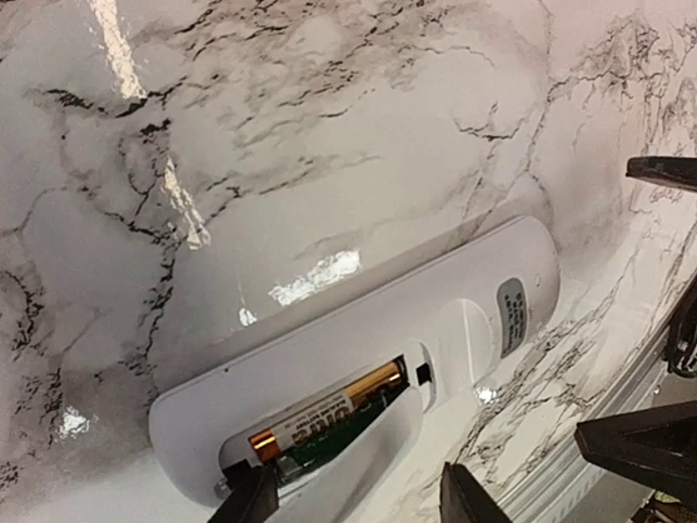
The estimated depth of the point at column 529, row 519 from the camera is 241 mm.
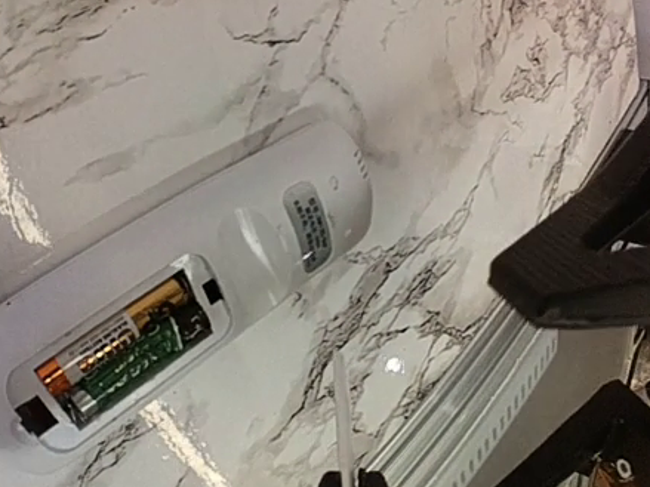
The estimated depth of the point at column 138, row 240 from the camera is 121 mm.
